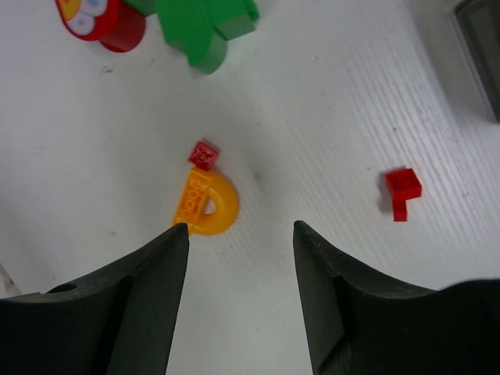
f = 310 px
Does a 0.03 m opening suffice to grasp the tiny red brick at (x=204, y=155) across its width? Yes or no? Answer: yes
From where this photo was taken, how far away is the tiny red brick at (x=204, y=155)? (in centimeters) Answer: Approximately 21.0 cm.
